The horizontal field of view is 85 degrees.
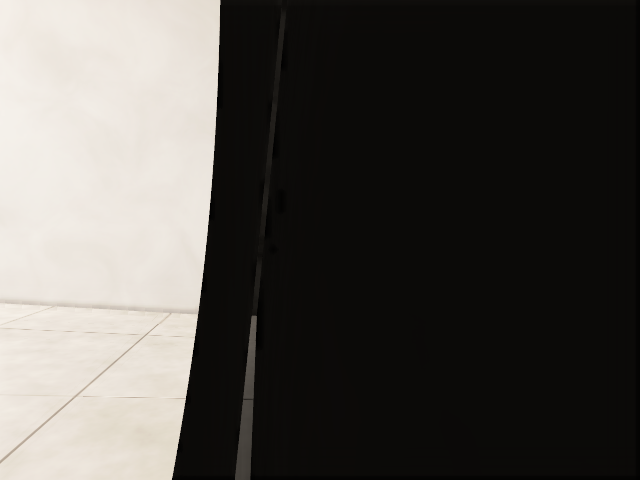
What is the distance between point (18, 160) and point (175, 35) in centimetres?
107.6

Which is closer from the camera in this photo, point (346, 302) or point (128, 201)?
point (346, 302)

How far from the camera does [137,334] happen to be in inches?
61.02

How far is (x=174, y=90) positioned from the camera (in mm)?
1983

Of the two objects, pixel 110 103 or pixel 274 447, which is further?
pixel 110 103

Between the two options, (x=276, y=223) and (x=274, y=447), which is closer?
(x=274, y=447)

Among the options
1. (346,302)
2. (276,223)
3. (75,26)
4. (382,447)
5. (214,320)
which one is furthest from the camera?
(75,26)

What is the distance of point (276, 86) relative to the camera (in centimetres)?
212.8

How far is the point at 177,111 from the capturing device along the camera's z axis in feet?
6.52

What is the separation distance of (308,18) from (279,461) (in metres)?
0.39

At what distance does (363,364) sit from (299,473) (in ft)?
0.34

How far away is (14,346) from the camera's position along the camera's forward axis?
1276 millimetres

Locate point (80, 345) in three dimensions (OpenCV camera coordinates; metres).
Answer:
(-0.919, 0.405, 1.349)

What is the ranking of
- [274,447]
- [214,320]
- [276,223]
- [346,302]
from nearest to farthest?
[214,320], [346,302], [274,447], [276,223]

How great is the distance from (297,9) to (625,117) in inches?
28.33

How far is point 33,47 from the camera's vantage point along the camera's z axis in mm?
1862

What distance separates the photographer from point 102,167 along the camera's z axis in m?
1.93

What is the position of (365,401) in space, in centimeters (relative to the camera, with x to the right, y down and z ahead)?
(1.0, 3.7, 8.0)

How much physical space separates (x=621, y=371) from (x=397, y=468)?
0.05 meters

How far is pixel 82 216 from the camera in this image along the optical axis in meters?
1.91

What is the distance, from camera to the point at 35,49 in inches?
73.38

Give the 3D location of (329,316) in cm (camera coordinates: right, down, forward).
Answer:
(0.3, 2.7, 12.6)

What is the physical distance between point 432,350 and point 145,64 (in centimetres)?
236.3
